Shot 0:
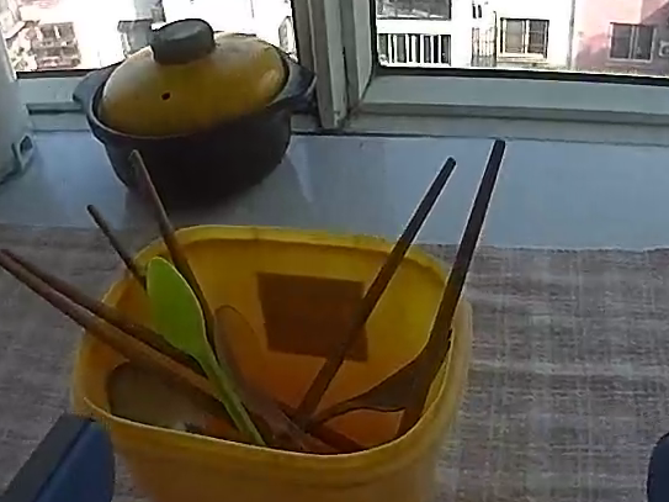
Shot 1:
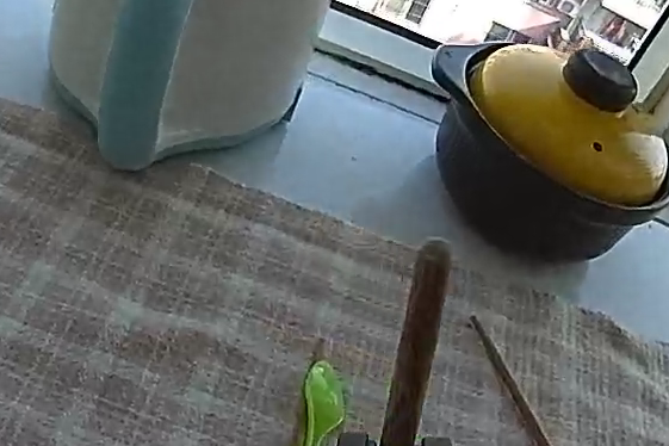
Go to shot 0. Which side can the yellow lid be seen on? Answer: left
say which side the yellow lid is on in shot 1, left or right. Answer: right
